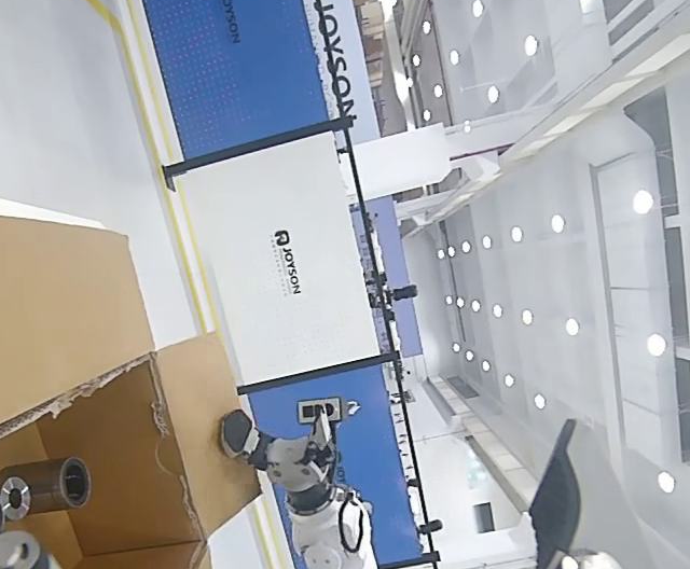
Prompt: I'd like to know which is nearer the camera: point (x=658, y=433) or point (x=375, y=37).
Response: point (x=658, y=433)

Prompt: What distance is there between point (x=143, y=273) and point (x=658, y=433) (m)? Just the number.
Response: 5.25

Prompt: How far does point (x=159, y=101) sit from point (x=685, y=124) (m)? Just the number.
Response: 4.34

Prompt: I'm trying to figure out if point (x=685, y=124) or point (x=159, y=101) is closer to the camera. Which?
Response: point (x=159, y=101)

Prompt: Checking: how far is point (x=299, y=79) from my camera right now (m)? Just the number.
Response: 3.21

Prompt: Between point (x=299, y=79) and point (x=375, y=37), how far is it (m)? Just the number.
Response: 4.94

